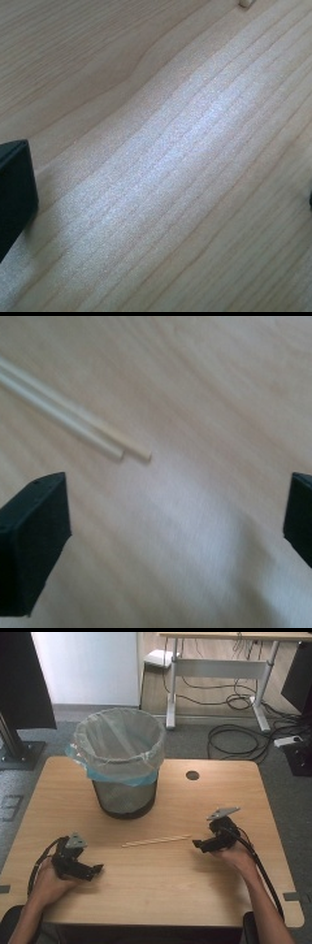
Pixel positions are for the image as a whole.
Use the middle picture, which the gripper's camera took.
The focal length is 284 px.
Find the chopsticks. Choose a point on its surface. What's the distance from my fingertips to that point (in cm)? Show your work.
Where the fingertips would meet: pixel (174, 488), depth ≈ 11.2 cm
Chopsticks: pixel (26, 388), depth ≈ 15.6 cm
Ahead = object depth - fingertip depth = 15.6 - 11.2 = 4.4 cm
Right of the fingertips ≈ -7.8 cm
Down from the fingertips ≈ -5.3 cm
Distance = √(ahead² + right² + down²) = √(4.4² + (-7.8)² + (-5.3)²) = 10.4 cm
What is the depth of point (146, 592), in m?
0.113
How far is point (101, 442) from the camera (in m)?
0.140
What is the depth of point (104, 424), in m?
0.145
